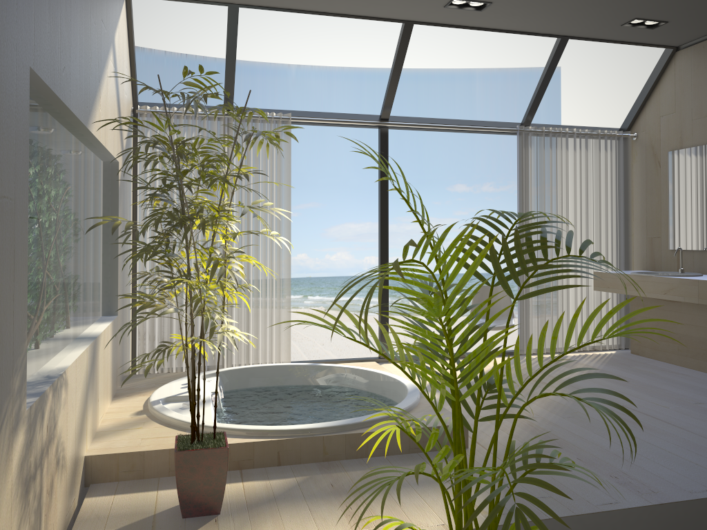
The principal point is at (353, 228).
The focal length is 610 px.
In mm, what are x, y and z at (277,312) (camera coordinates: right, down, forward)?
(-616, 689, 4977)

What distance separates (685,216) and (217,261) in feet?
14.7

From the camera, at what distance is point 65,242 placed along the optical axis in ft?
8.09

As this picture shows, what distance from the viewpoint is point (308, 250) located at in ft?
51.0

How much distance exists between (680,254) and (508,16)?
246cm

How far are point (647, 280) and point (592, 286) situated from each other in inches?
30.5

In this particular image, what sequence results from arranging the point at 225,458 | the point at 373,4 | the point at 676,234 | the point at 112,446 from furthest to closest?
the point at 676,234 > the point at 373,4 > the point at 112,446 > the point at 225,458

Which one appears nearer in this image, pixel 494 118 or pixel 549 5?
pixel 549 5

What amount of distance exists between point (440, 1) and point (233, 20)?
1502mm

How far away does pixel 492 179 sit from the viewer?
1586 cm

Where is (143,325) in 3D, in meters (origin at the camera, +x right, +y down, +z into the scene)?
(-1.60, 0.74, 4.68)

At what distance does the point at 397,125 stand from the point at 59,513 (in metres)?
3.88

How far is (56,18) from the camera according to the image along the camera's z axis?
6.80 ft

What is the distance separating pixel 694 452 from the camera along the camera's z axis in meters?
3.06

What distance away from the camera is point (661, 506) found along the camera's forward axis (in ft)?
8.07

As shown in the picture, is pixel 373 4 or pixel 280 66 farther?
pixel 280 66

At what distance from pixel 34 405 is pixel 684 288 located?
4.42 metres

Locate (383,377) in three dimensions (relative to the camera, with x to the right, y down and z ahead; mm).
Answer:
(202, 1008, 4120)

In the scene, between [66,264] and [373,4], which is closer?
[66,264]

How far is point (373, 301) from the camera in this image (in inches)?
621

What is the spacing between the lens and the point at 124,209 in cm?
420

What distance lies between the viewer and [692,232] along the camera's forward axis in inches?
203

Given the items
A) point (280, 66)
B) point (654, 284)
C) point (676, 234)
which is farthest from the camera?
point (280, 66)
